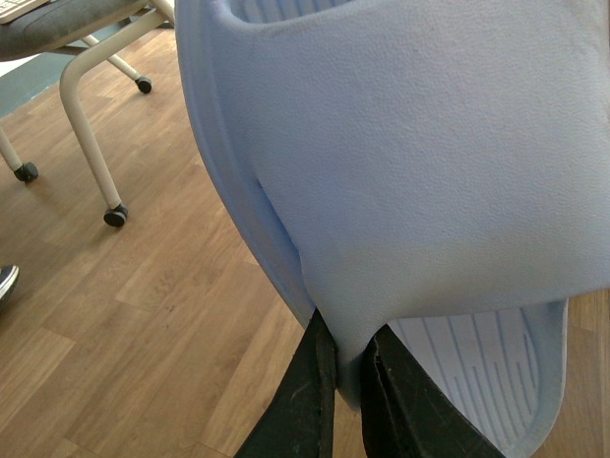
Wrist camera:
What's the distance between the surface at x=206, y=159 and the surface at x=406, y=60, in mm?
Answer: 52 mm
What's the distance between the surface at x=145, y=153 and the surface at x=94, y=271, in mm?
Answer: 423 mm
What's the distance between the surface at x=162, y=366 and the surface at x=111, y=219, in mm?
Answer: 432 mm
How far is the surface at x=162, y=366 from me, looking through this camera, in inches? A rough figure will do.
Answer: 28 in
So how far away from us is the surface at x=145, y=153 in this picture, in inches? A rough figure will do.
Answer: 45 in
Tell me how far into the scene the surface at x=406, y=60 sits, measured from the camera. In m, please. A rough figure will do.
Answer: 0.07 m
